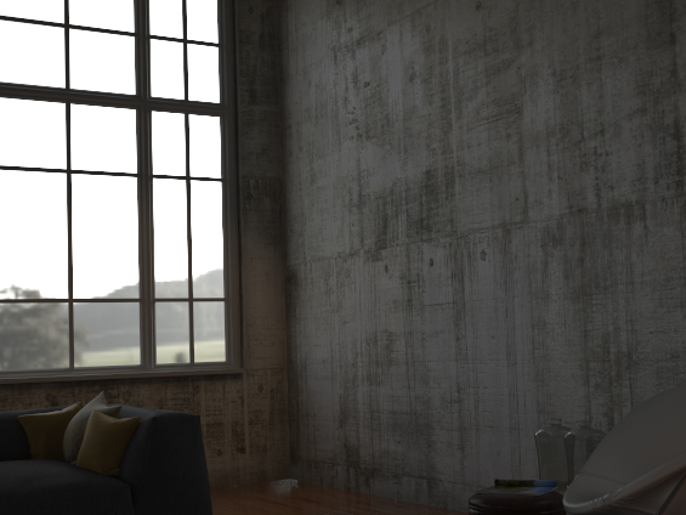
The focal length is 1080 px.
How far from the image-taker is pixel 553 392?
251 inches

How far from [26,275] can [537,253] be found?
4157mm

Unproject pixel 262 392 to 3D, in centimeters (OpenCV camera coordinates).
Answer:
(-69, 117, 932)

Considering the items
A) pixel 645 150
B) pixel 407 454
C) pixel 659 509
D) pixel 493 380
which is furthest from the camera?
pixel 407 454

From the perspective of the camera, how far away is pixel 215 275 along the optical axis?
9.28 meters

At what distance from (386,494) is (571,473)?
9.16 feet

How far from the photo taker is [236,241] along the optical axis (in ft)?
30.8

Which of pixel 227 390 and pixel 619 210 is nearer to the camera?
pixel 619 210

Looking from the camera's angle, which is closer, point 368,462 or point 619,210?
point 619,210

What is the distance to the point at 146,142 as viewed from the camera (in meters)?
9.04

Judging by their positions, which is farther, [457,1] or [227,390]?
[227,390]

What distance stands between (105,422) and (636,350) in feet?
9.27

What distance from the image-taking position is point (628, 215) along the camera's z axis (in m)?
5.85

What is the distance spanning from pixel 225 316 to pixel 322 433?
4.36ft

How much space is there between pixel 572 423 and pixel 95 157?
4621 millimetres

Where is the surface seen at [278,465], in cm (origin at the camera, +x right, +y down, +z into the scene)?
(-56, 181, 933)

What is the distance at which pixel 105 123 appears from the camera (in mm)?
8920

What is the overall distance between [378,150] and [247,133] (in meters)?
1.72

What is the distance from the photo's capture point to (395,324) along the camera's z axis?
26.0ft

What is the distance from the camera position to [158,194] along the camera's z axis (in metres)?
9.09

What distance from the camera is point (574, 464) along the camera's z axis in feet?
17.7

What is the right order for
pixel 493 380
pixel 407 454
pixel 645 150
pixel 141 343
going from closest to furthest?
pixel 645 150
pixel 493 380
pixel 407 454
pixel 141 343

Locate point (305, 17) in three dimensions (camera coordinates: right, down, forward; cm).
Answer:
(-32, -204, 924)
